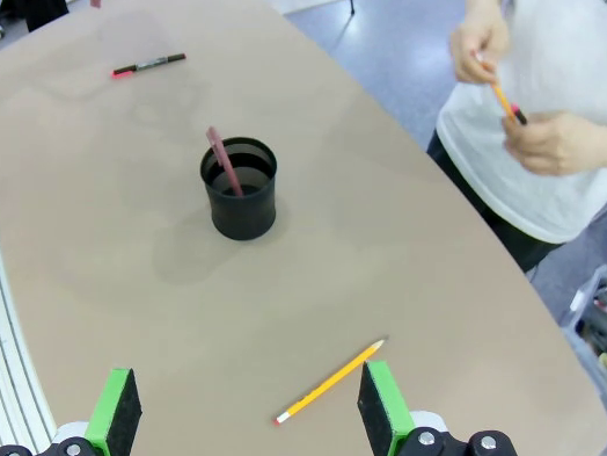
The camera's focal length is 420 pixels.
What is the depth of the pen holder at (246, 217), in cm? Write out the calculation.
Real size ≈ 12.2 cm
Opposite edges: (238, 137), (238, 239)
Size in pixels = 239 − 137 = 102 px
Depth = focal length × real size / size in pixels = 420 × 12.2 / 102 = 50.2 cm
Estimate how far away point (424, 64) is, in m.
1.98
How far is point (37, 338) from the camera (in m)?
0.48
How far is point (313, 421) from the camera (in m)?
0.42
